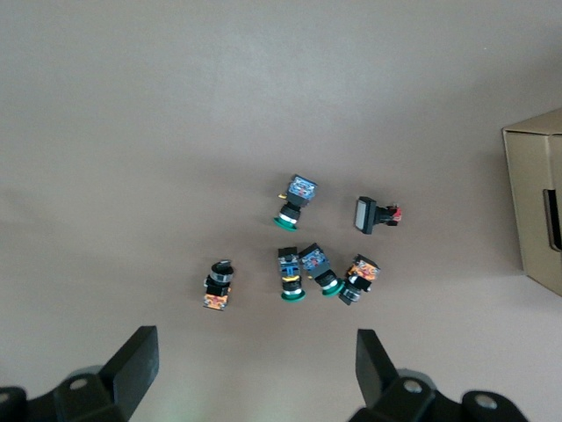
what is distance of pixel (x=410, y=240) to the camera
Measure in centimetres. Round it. Approximately 53 centimetres.
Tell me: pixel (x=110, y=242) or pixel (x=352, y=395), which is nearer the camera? Closer: pixel (x=110, y=242)
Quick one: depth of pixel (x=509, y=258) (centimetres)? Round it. The depth is 54 centimetres.
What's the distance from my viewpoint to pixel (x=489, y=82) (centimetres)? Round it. It's about 47 centimetres away.
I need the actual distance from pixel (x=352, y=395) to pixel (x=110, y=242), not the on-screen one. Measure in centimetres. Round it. Around 49 centimetres, point to point.
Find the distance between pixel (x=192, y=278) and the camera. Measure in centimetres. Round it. It's 54 centimetres away.
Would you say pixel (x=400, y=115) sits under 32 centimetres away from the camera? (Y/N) N.
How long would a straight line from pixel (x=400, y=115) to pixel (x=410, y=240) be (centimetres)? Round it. Around 19 centimetres, point to point.
